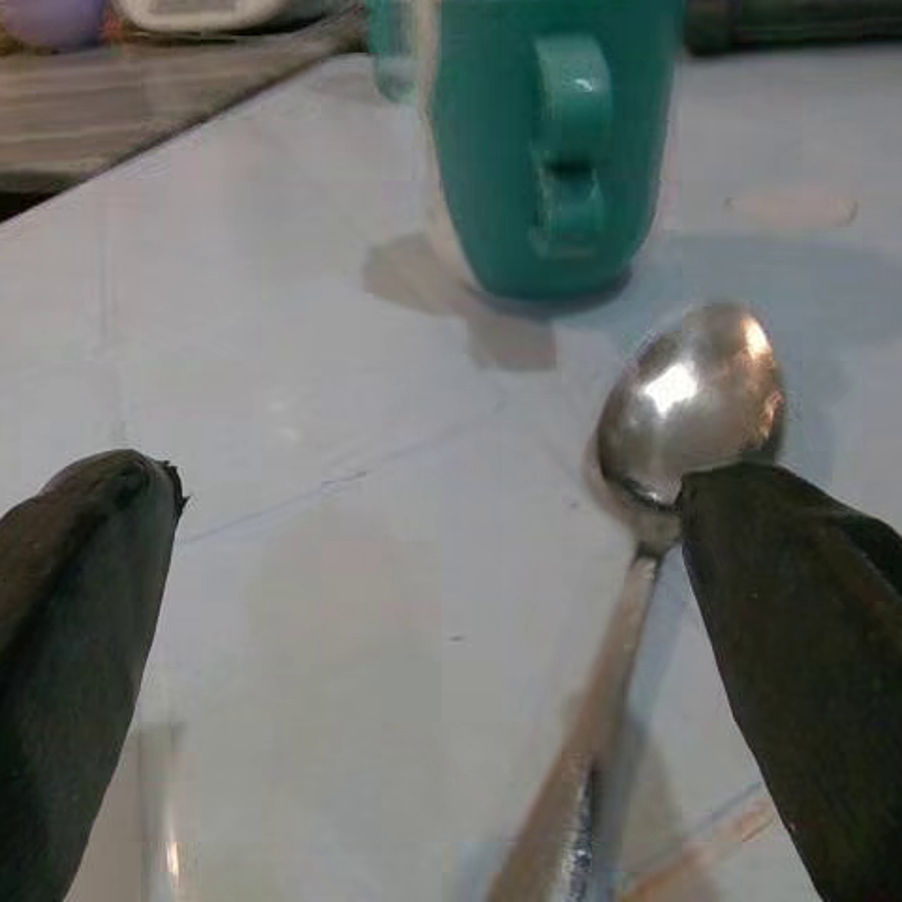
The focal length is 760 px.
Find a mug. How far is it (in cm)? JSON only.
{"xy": [542, 93], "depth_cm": 19.4}
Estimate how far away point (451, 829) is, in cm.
11.5
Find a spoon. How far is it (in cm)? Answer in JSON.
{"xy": [696, 403], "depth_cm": 17.2}
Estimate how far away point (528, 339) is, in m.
0.233
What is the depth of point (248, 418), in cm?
21.3
